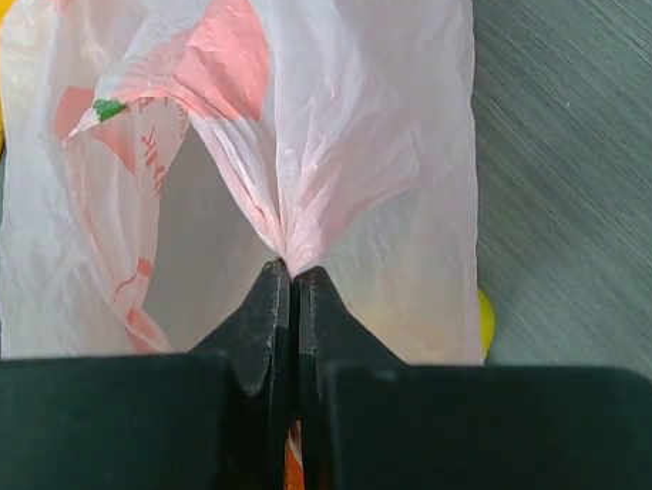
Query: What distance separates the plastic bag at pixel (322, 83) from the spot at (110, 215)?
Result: 5.8 in
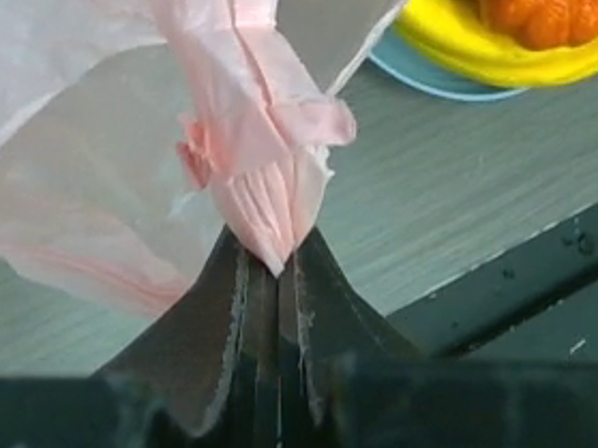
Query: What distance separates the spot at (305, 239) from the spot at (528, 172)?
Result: 16.8 in
